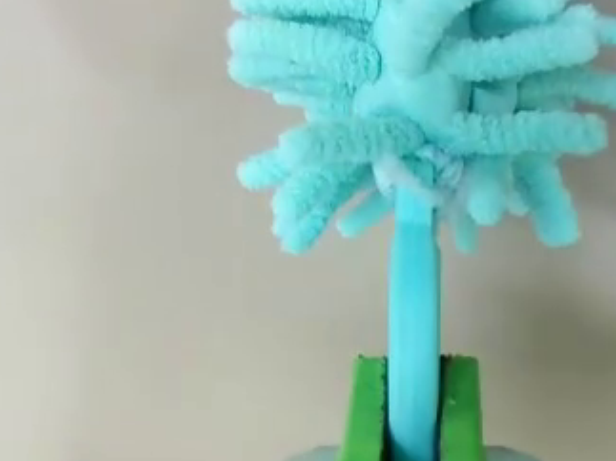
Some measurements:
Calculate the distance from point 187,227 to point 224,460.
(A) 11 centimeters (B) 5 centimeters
(A) 11 centimeters
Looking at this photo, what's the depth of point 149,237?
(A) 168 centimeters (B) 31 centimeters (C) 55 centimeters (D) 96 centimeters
(B) 31 centimeters
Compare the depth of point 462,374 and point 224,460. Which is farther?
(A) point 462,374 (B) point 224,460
(B) point 224,460
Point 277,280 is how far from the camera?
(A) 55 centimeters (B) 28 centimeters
(B) 28 centimeters
